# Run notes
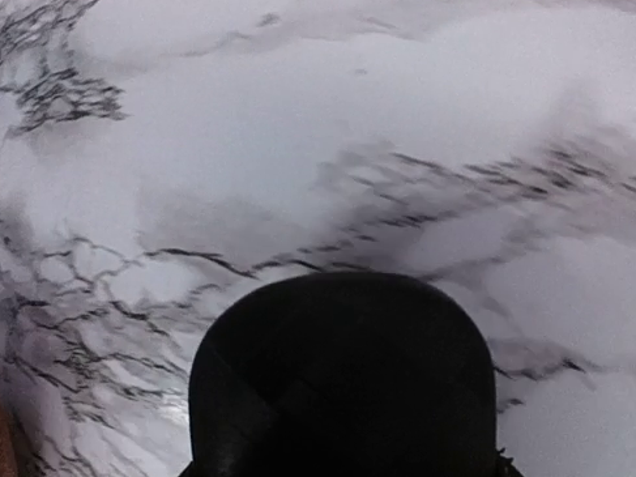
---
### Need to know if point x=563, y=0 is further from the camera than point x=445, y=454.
yes

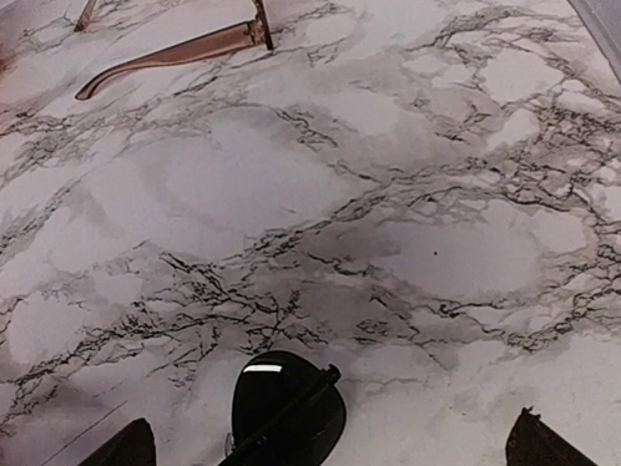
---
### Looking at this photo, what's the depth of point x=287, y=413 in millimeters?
approx. 172 mm

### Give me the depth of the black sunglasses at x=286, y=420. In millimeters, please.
approx. 171 mm

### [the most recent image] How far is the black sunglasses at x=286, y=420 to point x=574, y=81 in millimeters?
approx. 256 mm

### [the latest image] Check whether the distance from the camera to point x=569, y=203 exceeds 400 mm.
no

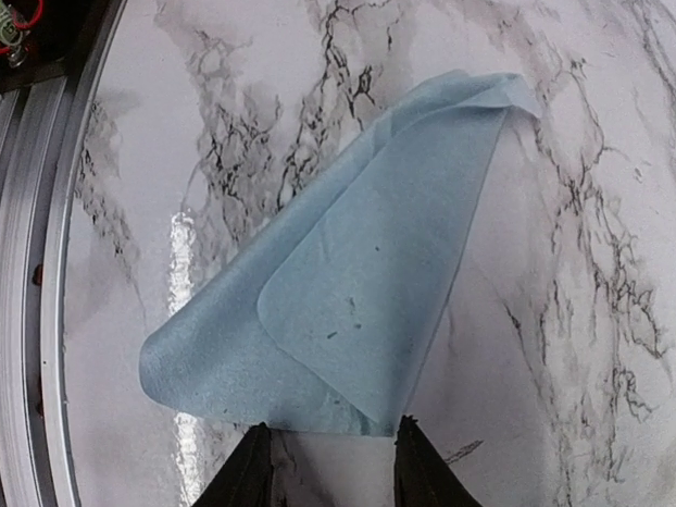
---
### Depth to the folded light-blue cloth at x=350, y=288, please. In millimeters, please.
approx. 110 mm

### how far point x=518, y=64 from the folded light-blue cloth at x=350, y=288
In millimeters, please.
approx. 124 mm

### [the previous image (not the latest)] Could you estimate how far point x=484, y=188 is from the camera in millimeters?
approx. 211 mm

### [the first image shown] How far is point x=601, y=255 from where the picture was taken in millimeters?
approx. 91 mm

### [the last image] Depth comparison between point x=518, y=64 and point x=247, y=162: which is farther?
point x=518, y=64

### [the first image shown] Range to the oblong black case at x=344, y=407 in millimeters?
approx. 74 mm

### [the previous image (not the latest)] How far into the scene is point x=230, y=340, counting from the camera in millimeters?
approx. 202 mm

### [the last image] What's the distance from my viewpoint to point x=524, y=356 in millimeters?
approx. 111 mm

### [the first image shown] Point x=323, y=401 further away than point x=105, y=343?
no

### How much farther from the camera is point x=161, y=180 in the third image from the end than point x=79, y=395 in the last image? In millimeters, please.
34 mm

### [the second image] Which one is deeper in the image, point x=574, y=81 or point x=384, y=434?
point x=574, y=81

